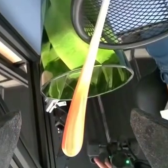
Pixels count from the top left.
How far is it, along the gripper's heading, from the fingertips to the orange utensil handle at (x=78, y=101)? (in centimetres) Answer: 1.0 centimetres ahead.
